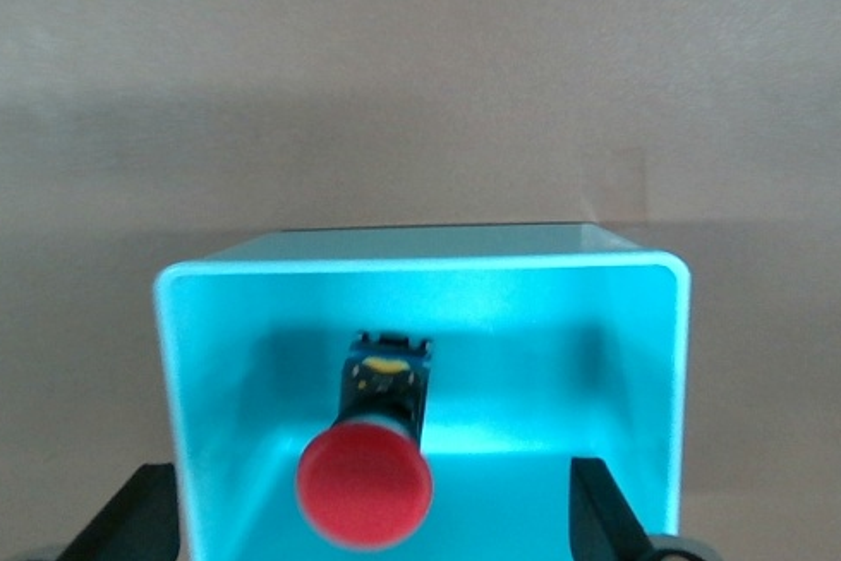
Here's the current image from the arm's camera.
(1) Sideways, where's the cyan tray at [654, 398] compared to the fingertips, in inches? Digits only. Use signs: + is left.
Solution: -3.1
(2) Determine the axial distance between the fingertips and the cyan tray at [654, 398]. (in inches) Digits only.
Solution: 1.3
